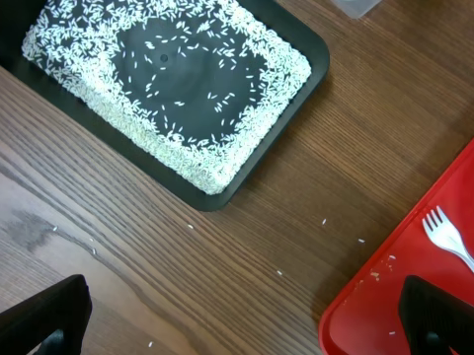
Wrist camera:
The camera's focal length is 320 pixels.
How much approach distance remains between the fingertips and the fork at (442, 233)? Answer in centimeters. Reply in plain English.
Moving straight along its axis, the tool tip reaches the level of the fork at (442, 233) after 19.6 centimeters.

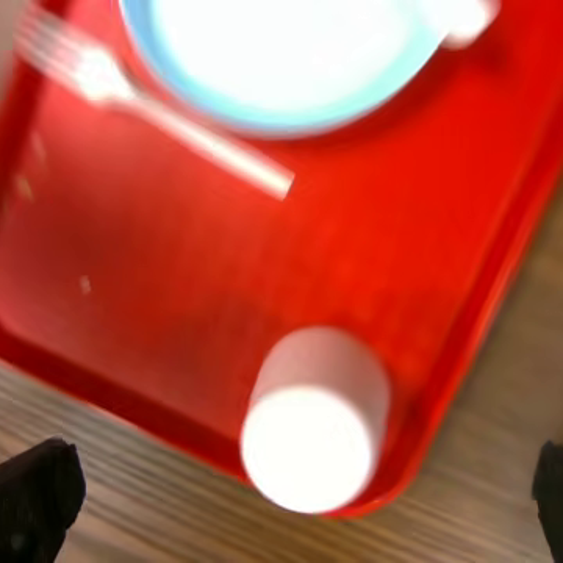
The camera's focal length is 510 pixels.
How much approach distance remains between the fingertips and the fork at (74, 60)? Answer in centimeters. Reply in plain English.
Moving straight along its axis, the tool tip reaches the level of the fork at (74, 60) after 24.7 centimeters.

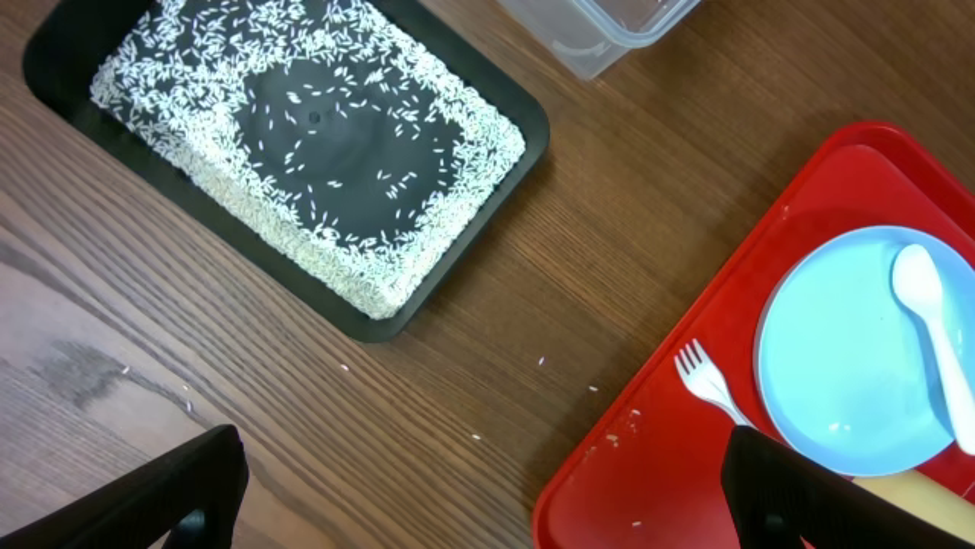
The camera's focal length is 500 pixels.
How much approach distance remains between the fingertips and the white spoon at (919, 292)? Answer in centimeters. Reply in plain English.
Moving straight along its axis, the tool tip reaches the level of the white spoon at (919, 292) after 25.1 centimeters.

